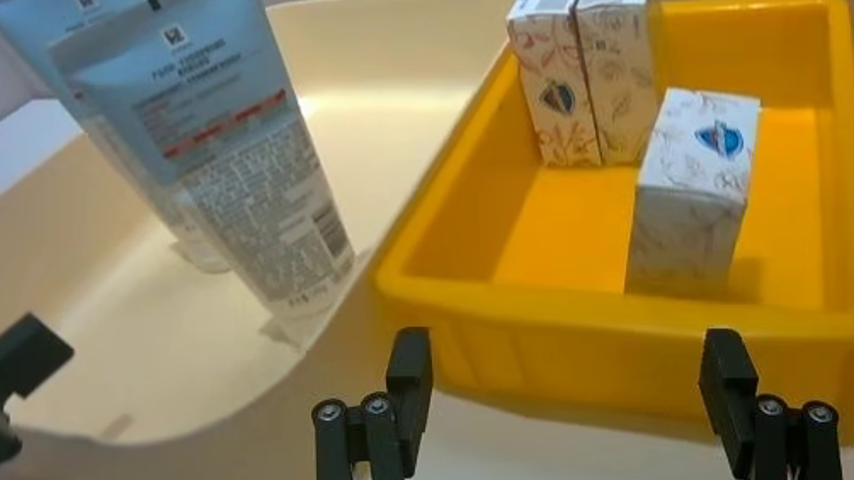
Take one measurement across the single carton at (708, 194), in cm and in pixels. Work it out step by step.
Real size ≈ 3.4 cm
Edge pixels: (639, 183), (748, 201)
Size in the image = √((748 − 639)² + (201 − 183)²) = 110 px
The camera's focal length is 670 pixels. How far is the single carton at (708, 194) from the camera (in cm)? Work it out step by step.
Depth = focal length × real size ÷ size in the image = 670 × 3.4 ÷ 110 = 20.7 cm
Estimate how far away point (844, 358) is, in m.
0.21
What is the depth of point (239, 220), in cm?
27.9
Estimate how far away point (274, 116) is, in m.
0.28
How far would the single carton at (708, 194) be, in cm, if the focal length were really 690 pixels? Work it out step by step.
Depth = focal length × real size ÷ size in the image = 690 × 3.4 ÷ 110 = 21.3 cm
